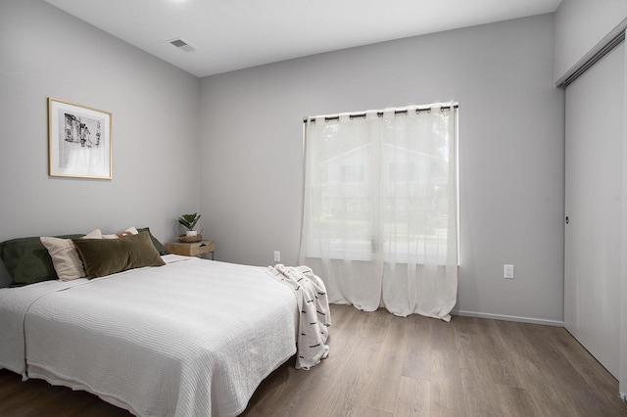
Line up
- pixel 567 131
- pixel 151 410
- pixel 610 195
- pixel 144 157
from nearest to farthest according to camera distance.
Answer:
pixel 151 410 → pixel 610 195 → pixel 567 131 → pixel 144 157

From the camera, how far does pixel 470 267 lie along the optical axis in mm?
3096

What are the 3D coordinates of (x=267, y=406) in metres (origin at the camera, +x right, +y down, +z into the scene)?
(-0.25, 1.09, 1.77)

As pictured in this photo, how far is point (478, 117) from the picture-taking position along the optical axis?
3047mm

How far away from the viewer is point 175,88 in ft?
12.8

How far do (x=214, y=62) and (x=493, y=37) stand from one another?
2.96 m

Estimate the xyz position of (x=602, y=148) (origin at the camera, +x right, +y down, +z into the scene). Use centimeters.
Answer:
(200, -42, 223)

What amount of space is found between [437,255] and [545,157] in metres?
1.29

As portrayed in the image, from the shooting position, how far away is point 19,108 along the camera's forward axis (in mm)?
2475

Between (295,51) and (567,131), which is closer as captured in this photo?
(567,131)

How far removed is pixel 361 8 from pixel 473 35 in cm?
115

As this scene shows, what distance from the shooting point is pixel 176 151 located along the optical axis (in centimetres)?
394

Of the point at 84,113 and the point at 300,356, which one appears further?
the point at 84,113

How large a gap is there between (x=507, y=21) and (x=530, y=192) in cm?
158

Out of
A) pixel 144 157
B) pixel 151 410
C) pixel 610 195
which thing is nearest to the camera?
pixel 151 410

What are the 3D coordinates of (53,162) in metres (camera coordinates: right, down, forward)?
(-2.17, -0.38, 2.69)

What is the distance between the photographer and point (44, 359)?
1844 mm

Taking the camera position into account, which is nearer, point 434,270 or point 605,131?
point 605,131

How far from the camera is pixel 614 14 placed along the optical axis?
6.27ft

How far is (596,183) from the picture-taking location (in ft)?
7.54

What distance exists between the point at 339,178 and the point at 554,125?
6.57 ft

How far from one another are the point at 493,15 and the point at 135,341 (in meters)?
3.64

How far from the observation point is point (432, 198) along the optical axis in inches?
124
